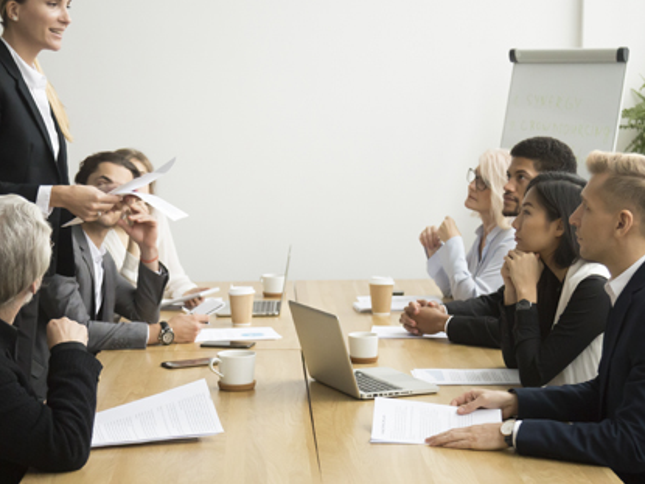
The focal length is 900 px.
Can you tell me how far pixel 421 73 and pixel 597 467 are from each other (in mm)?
3678

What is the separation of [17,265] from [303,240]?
3.51 m

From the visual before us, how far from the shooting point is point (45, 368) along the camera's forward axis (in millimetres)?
2506

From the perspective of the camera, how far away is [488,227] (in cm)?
352

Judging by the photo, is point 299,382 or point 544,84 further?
point 544,84

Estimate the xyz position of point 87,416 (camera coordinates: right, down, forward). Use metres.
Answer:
(-0.44, 0.33, 1.72)

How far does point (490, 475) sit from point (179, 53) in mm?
3898

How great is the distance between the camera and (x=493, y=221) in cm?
346

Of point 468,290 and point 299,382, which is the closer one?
point 299,382

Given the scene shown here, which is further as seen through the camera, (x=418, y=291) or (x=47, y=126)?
(x=418, y=291)

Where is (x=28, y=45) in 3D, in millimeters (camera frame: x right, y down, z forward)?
(-881, -588, 2714)

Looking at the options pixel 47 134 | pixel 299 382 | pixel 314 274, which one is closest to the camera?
pixel 299 382

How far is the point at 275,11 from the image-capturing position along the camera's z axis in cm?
503

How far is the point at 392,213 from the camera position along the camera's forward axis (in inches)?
205

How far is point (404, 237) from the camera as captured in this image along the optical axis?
5.20m

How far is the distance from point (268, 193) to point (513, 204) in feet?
7.31

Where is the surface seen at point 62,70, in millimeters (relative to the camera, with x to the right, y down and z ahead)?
(-1446, -955, 5040)

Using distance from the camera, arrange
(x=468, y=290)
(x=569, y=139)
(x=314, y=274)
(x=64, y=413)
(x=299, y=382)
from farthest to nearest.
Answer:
1. (x=314, y=274)
2. (x=569, y=139)
3. (x=468, y=290)
4. (x=299, y=382)
5. (x=64, y=413)

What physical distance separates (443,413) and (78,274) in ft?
4.21

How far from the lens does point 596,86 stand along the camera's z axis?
4.37 metres

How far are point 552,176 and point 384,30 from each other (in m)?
2.80

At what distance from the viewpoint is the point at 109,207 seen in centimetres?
251

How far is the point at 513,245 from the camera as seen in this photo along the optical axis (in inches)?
132
